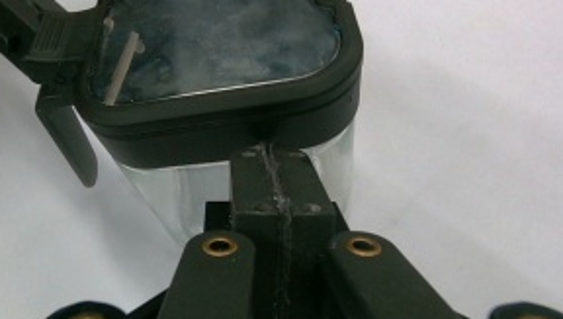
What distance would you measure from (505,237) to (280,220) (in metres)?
0.12

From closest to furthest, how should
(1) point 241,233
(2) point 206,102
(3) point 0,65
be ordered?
1. (1) point 241,233
2. (2) point 206,102
3. (3) point 0,65

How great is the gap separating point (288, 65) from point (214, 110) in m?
0.02

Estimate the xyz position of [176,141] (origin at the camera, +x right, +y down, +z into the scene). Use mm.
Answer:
(-25, -4, 100)

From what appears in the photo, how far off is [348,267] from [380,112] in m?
0.14

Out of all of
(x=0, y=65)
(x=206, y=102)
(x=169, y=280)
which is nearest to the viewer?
(x=206, y=102)

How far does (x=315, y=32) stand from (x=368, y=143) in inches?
3.89

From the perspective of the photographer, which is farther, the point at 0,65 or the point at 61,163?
the point at 0,65

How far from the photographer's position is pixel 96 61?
0.12 metres

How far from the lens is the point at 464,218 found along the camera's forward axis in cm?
16.6

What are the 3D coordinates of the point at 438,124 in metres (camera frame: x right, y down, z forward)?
(0.067, -0.015, 0.192)

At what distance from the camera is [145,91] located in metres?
0.11

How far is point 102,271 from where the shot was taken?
0.547 feet

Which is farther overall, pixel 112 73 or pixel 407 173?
pixel 407 173

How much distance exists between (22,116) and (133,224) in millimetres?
108

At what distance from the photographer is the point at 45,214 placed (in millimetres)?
185

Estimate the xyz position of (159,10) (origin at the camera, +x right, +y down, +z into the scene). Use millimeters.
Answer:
(-33, -40, 110)

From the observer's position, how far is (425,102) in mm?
199

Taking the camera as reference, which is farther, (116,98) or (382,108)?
(382,108)

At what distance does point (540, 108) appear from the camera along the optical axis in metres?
0.19

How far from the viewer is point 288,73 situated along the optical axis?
101 mm

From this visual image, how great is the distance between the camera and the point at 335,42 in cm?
9.4

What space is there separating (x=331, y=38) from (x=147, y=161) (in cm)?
5.2
